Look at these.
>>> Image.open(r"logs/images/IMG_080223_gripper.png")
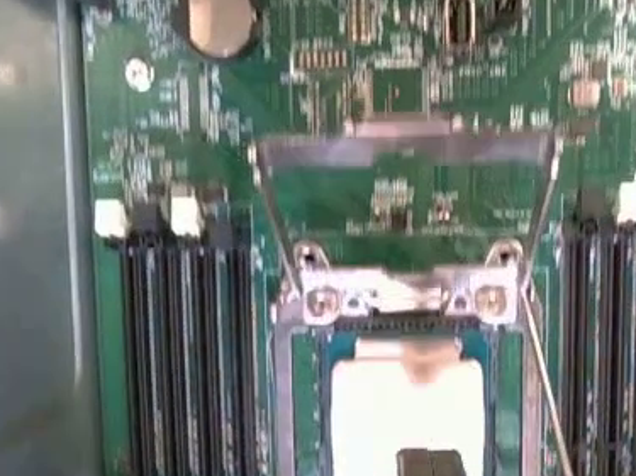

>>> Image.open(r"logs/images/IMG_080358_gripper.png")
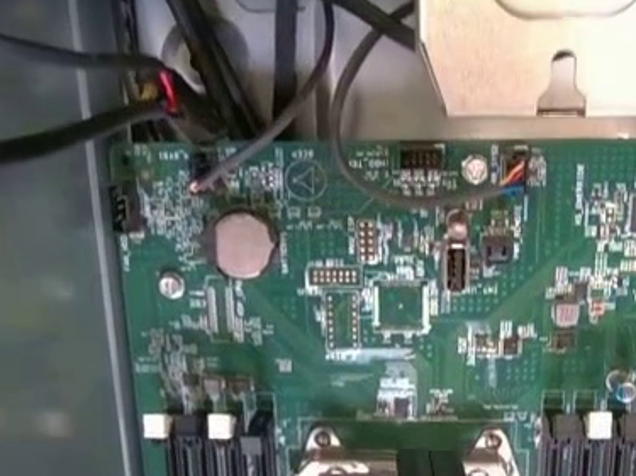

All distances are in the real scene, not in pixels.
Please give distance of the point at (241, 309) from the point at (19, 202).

7.3 centimeters.

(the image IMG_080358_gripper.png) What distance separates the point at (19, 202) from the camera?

16.8 centimeters.

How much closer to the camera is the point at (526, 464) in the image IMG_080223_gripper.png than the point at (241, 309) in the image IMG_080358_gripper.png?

3.2 centimeters.

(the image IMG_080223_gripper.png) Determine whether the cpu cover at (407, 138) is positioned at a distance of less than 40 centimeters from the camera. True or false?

True.

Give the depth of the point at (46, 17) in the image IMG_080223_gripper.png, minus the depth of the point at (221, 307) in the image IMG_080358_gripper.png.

-3.0 centimeters.

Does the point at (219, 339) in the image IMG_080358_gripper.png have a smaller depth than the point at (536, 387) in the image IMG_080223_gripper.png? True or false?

False.

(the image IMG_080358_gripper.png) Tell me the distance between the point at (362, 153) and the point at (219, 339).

7.5 centimeters.

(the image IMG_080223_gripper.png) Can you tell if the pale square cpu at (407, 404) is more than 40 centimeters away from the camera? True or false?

False.

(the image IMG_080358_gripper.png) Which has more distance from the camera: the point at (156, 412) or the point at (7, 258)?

The point at (156, 412).

